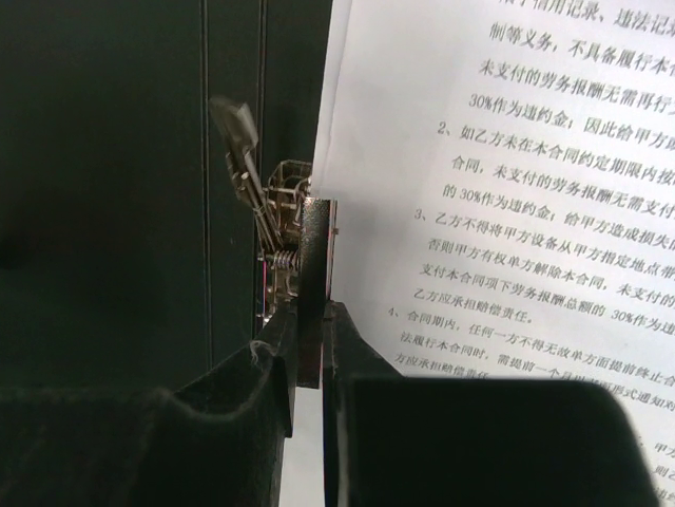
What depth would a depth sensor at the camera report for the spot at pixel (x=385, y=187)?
From where the picture was taken, the spot at pixel (x=385, y=187) is about 145 millimeters away.
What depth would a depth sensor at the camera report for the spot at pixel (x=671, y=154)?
From where the picture was taken, the spot at pixel (x=671, y=154) is about 124 millimeters away.
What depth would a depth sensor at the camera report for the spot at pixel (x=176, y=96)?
From where the picture was taken, the spot at pixel (x=176, y=96) is about 154 millimeters away.
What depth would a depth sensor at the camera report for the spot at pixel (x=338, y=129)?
From where the picture was taken, the spot at pixel (x=338, y=129) is about 142 millimeters away.
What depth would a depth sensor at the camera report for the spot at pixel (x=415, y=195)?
From where the picture was taken, the spot at pixel (x=415, y=195) is about 143 millimeters away.
